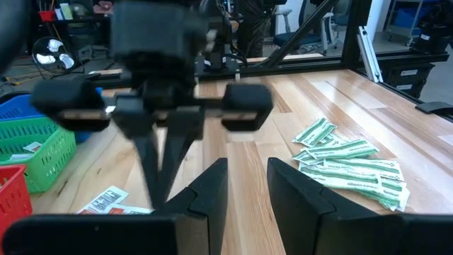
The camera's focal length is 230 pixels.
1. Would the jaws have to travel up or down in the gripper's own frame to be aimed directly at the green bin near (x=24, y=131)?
Down
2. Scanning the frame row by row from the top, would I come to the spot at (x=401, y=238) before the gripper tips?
No
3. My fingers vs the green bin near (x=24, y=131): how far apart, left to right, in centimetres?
Left: 31.1 cm
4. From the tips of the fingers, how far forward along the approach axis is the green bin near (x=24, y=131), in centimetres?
21.5 cm
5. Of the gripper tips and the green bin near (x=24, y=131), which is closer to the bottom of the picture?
The gripper tips
